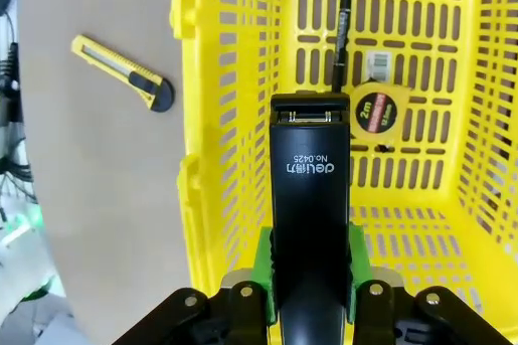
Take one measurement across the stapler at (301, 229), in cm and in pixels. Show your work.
Actual size ≈ 2.4 cm
Opposite edges: (273, 229), (347, 229)
Apparent size = 347 - 273 = 74 px
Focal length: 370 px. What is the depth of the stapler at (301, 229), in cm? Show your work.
Depth = focal length · actual size / apparent size = 370 · 2.4 / 74 = 12.0 cm
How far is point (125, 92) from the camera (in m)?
0.370
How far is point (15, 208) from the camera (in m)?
0.567
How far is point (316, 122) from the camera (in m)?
0.115
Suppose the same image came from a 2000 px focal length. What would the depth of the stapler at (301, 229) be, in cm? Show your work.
Depth = focal length · actual size / apparent size = 2000 · 2.4 / 74 = 64.9 cm
